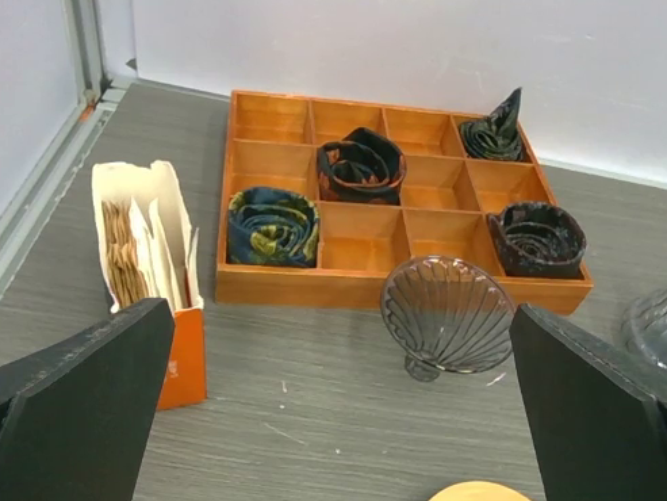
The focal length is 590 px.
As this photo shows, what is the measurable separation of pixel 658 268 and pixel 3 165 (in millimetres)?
700

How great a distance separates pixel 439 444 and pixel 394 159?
0.27 metres

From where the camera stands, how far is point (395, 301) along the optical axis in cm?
46.3

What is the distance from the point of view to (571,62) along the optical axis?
2.199 ft

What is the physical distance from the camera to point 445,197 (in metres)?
0.65

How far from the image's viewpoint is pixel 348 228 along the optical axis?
57.9 centimetres

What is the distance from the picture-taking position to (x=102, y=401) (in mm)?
110

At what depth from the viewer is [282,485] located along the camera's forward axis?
42.2 cm

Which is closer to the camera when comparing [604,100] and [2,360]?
[2,360]

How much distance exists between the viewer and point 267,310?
521 millimetres

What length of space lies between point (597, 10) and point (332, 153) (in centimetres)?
33.4

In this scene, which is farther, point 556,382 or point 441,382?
point 441,382

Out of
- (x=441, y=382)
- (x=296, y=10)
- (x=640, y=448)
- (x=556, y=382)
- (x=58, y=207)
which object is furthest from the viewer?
(x=296, y=10)

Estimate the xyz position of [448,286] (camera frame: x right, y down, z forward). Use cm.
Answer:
(9.6, 3.0, 48.6)

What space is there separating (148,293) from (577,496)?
13.48 inches

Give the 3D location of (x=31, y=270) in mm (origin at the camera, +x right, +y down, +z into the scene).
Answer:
(-261, 17, 511)

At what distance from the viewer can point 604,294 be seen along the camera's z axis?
60.2 cm

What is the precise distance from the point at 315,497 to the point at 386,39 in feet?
1.62

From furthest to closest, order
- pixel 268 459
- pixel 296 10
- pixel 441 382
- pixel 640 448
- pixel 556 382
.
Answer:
1. pixel 296 10
2. pixel 441 382
3. pixel 268 459
4. pixel 556 382
5. pixel 640 448

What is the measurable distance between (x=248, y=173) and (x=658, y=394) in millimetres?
562

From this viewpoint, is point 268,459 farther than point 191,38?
No

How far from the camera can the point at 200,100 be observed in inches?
27.78

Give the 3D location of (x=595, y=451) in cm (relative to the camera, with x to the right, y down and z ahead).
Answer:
(4.5, 3.5, 9.9)
